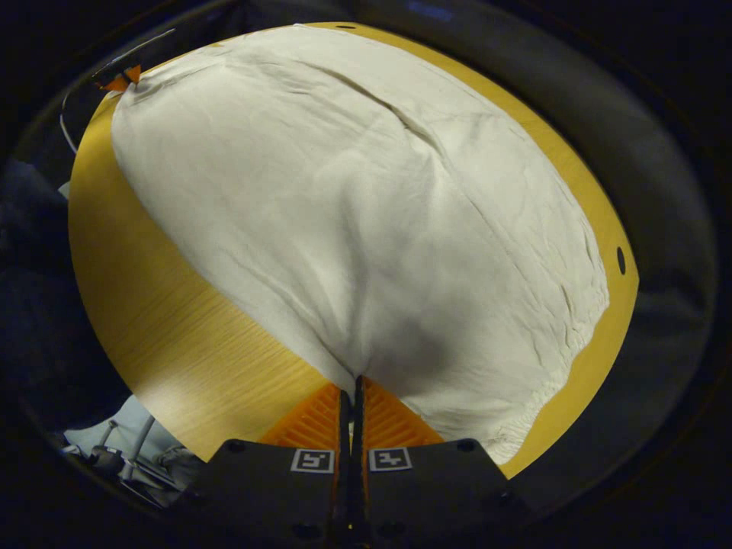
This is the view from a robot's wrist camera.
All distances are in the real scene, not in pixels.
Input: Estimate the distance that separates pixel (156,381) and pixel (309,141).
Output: 0.231 metres
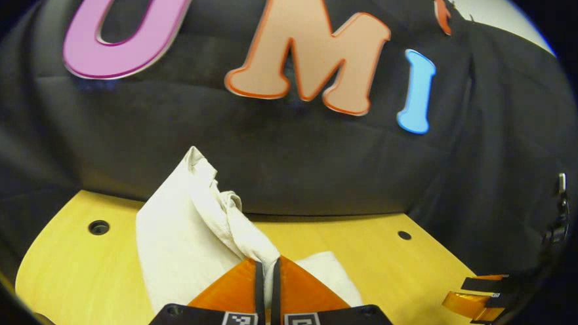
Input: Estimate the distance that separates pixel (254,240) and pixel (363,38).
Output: 0.414 metres
